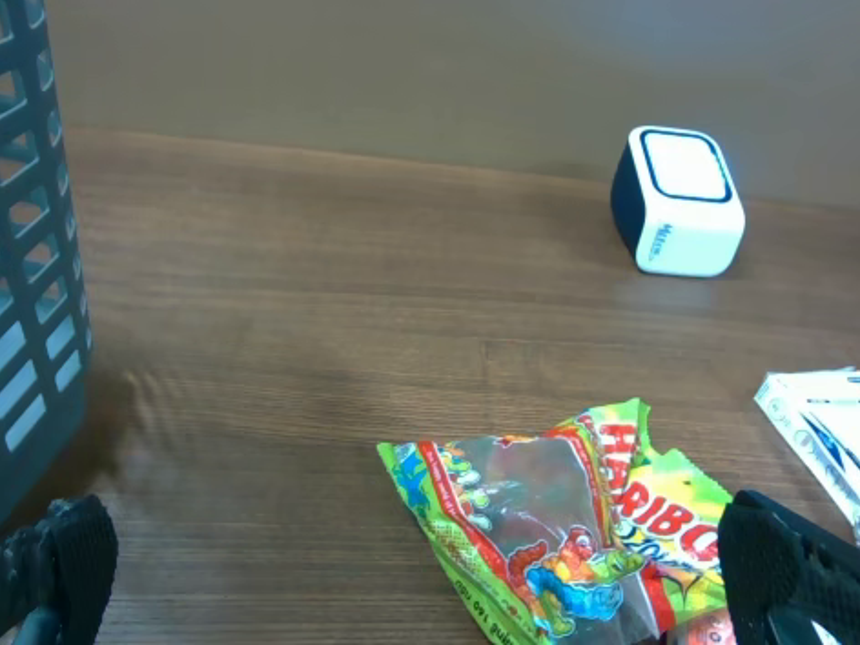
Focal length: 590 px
To tow the white barcode scanner toward the nearer side edge of the picture, do you pull it left?
No.
In a list sorted by increasing x-coordinate, would an object exactly at the image centre come before or after the white barcode scanner?
Before.
